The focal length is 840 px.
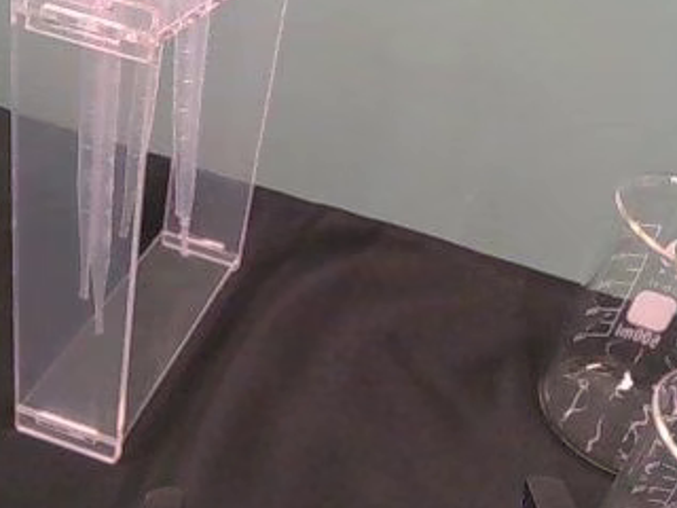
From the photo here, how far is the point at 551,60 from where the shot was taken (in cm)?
80.8

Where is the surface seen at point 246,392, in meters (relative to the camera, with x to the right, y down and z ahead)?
(-0.043, 0.064, 0.387)

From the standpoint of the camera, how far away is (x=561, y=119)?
0.841 metres

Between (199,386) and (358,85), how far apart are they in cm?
55.6

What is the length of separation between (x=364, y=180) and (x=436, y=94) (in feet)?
0.459

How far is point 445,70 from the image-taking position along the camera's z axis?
845 millimetres

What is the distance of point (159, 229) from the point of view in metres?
0.481

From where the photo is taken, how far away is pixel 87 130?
261mm

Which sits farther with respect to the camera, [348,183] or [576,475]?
[348,183]

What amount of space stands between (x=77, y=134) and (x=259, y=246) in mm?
227

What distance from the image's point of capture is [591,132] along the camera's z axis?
0.842 metres

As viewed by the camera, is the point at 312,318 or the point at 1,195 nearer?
the point at 312,318

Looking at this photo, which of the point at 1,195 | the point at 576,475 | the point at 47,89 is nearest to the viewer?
the point at 47,89

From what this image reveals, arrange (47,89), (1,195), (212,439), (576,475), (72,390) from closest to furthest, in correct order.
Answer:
(47,89) < (72,390) < (212,439) < (576,475) < (1,195)

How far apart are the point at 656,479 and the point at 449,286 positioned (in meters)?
0.197

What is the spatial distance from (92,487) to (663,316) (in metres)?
0.254

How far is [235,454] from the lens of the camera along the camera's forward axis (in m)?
0.358

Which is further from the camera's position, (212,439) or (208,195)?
(208,195)

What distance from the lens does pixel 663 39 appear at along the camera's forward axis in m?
0.767

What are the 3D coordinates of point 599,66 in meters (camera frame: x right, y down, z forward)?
(0.251, -0.181, 0.799)

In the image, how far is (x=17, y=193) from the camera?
279 millimetres

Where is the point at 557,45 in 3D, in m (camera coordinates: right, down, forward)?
(0.211, -0.201, 0.799)
